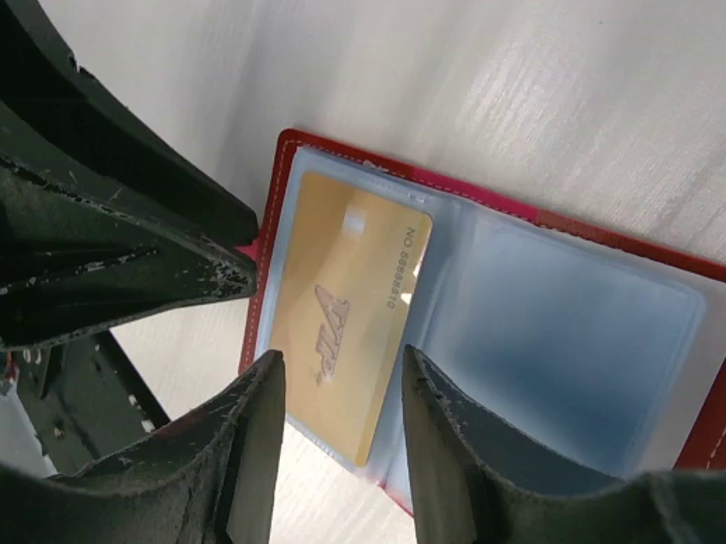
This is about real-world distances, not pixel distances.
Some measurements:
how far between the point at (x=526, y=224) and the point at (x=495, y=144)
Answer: Around 2.5 cm, point to point.
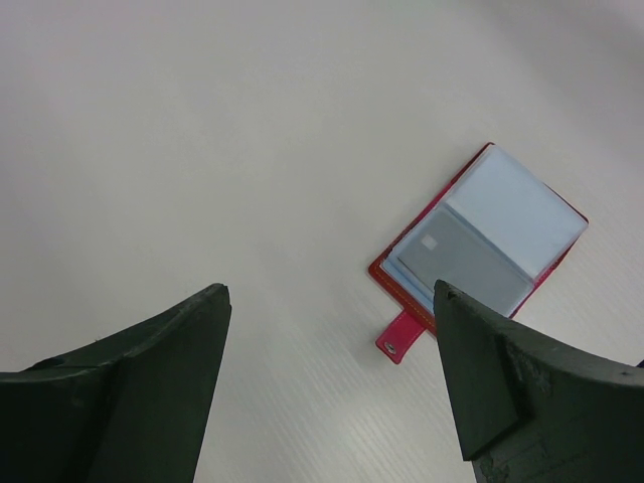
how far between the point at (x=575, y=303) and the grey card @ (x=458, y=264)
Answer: Around 9.7 cm, point to point.
